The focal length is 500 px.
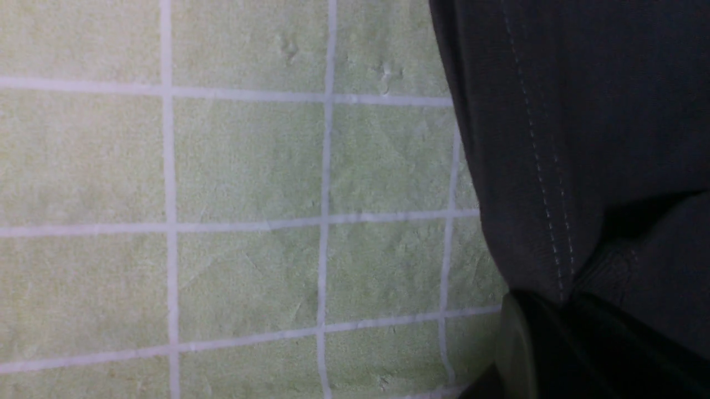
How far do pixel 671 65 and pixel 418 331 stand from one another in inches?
5.45

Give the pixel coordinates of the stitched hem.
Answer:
(533, 166)

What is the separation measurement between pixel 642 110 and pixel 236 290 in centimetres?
16.0

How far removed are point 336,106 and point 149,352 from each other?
3.81 inches

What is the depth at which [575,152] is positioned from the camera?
180 millimetres

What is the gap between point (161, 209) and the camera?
0.486 feet

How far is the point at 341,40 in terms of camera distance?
0.156 meters

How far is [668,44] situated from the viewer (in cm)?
18.8

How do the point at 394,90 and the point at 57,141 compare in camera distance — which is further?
the point at 394,90

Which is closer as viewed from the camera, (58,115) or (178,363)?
(58,115)

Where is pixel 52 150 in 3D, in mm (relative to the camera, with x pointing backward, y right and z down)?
(-135, -82, -15)

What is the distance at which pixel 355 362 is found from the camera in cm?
18.2

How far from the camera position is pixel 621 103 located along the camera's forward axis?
18.3 cm

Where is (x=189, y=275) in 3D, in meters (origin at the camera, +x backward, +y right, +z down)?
(-0.155, -0.052, 0.022)

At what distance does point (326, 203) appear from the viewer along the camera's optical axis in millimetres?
166

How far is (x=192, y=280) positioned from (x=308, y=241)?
1.50 inches

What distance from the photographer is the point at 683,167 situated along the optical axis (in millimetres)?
198
